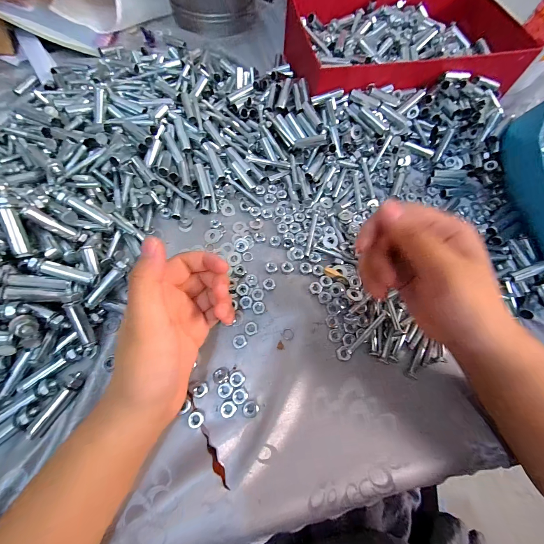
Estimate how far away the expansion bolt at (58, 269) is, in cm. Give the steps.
Opposite edges: (23, 261), (95, 280)
True size ≈ 6.8 cm
Apparent size = √((95 - 23)² + (280 - 261)²) = 74 px
Focal length ≈ 240 px
Distance = focal length · true size / apparent size = 240 · 6.8 / 74 = 22.1 cm
